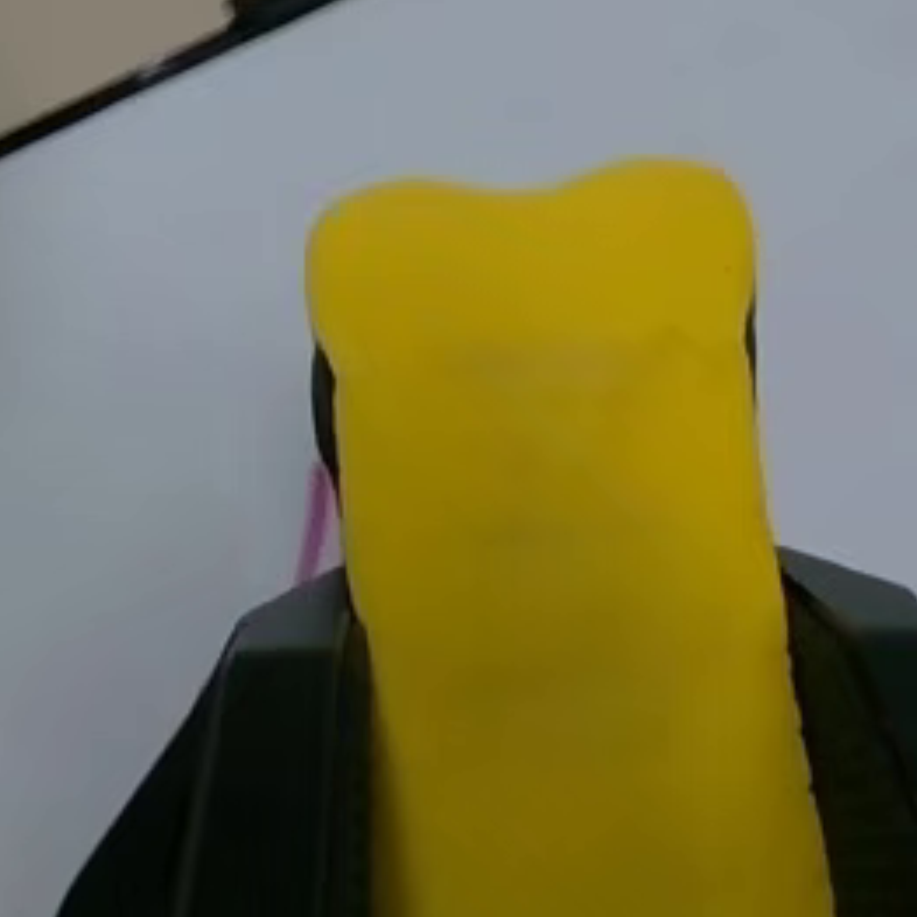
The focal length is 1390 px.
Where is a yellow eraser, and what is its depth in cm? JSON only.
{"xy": [603, 901], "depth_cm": 7.9}
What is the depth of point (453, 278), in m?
0.099
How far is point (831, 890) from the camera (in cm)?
7.9
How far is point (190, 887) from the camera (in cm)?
6.5
